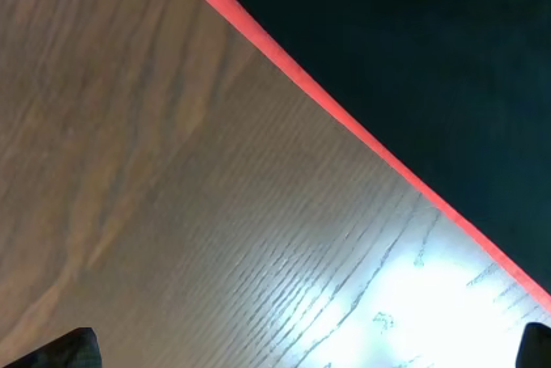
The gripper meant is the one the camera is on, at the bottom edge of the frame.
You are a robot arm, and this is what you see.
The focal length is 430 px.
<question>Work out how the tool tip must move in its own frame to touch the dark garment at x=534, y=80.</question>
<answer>Move 0.141 m right, 0.033 m up and 0.199 m forward.</answer>
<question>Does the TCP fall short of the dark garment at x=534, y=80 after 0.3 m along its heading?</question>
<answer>No.</answer>
